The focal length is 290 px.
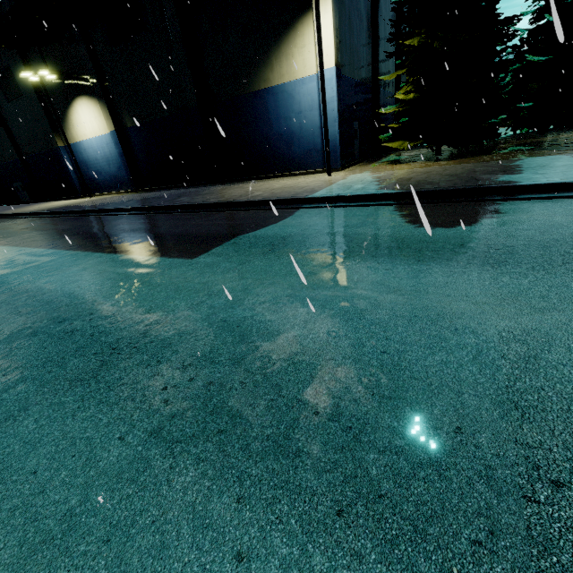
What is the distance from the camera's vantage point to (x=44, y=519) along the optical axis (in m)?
1.81

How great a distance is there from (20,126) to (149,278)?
42313mm

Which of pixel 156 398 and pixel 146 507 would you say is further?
pixel 156 398

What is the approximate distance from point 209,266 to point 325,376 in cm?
379

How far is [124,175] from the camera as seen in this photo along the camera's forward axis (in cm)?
2688

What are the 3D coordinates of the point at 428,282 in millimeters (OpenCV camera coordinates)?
(1891, -54, 3818)

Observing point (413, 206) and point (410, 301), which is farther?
point (413, 206)

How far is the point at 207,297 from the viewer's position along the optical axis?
437cm

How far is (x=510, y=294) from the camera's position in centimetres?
330

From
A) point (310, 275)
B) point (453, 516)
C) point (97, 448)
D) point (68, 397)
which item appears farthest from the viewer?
point (310, 275)

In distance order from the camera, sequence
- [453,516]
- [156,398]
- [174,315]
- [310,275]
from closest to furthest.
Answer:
[453,516] < [156,398] < [174,315] < [310,275]

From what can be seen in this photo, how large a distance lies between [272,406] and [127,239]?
28.1ft

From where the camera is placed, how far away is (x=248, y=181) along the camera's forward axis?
20422 mm

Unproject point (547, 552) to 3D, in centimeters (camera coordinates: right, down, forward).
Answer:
(123, 125, 135)

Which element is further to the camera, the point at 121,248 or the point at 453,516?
the point at 121,248

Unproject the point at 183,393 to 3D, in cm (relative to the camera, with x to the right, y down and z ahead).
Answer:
(-95, 98, 262)

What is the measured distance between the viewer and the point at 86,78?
24453 millimetres

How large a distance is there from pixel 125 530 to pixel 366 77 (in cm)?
2735

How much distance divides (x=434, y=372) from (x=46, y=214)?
24985mm

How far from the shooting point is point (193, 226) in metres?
9.39

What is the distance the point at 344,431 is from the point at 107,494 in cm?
164

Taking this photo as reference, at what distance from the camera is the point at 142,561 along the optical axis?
1.54m

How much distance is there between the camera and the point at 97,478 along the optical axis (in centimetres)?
200
